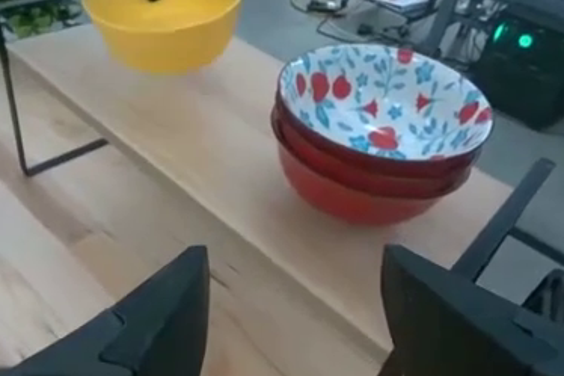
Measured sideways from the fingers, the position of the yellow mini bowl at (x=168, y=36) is 6.5 cm left.
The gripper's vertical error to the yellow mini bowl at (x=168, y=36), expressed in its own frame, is 2.9 cm up.
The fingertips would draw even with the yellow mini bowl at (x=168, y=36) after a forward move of 24.4 cm.
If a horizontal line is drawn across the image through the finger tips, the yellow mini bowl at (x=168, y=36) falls above it.
